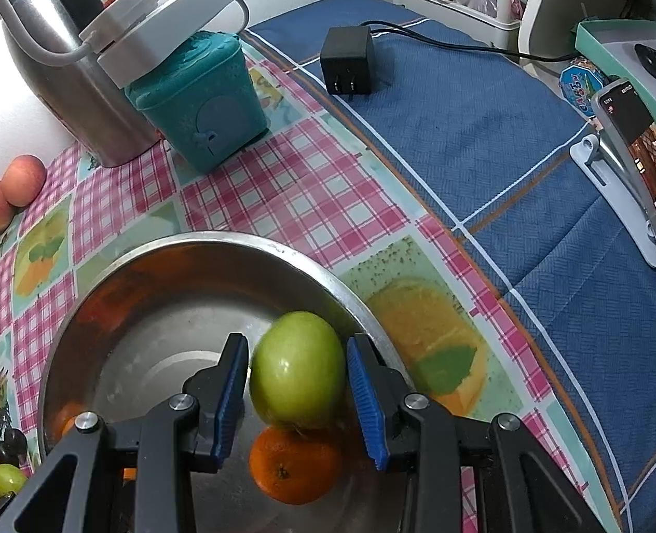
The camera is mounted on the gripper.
Prompt: Nearer to camera: the orange located at (294, 466), or the point at (433, 381)?
Response: the orange located at (294, 466)

Prompt: So which is further, the point at (182, 408) or the green apple located at (298, 368)?
Response: the green apple located at (298, 368)

Prompt: depth of the point at (256, 110) relative to the point at (276, 513), how much more
Response: 8.5 cm

Prompt: Is the point at (74, 125) nearer to the point the photo was taken from than the point at (516, 412)?
Response: no

Prompt: Estimate depth: the point at (301, 423).
Response: 10.4 cm

Prompt: Estimate the real-world distance between the green apple located at (298, 368) and the point at (433, 381).
Response: 7.2 cm

